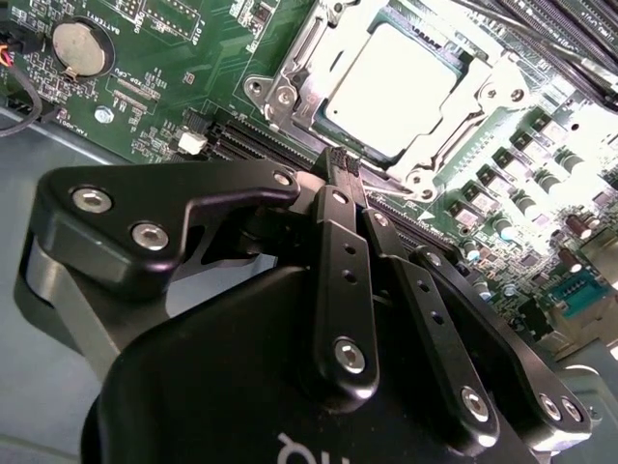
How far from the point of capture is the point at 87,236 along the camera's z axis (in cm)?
6.8

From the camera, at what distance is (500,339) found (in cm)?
10.2

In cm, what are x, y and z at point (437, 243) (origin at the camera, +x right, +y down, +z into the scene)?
(6.8, 0.6, 19.8)

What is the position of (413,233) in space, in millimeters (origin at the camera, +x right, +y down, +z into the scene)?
(55, 1, 197)

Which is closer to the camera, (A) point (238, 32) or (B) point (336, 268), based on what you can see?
(B) point (336, 268)

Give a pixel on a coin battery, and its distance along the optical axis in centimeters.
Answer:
[79, 48], 14.8 centimeters

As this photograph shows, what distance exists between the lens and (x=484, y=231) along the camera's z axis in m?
0.198

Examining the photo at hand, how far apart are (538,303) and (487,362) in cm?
14.5

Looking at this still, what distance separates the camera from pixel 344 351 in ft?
0.224

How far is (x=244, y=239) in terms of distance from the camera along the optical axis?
0.112 m

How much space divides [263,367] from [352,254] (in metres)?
0.040

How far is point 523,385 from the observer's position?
90mm

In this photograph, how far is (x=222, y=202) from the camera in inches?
3.81

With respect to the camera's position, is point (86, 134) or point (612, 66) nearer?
point (612, 66)

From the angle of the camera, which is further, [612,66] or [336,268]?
[612,66]

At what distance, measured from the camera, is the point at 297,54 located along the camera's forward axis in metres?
0.147

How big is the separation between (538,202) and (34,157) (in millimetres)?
228

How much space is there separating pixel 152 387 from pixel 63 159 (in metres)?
0.148

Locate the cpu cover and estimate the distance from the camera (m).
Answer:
(464, 112), 0.158 m
